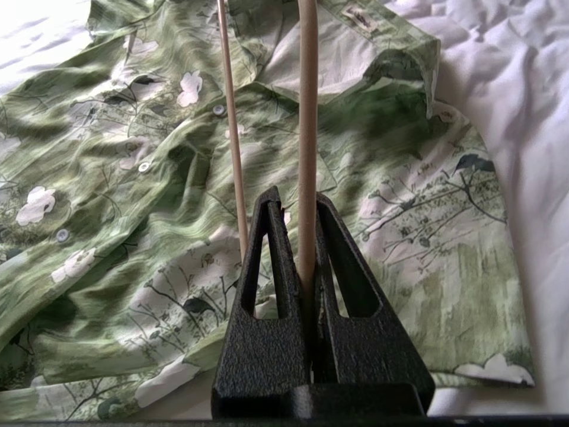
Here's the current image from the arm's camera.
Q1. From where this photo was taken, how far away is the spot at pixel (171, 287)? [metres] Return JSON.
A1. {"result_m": 0.310}

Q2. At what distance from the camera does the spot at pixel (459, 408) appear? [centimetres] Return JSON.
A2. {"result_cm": 24.7}

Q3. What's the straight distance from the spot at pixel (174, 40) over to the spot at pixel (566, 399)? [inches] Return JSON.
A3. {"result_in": 20.2}

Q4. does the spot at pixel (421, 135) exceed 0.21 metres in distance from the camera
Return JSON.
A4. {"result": true}

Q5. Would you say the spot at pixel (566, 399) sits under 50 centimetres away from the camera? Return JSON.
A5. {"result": true}

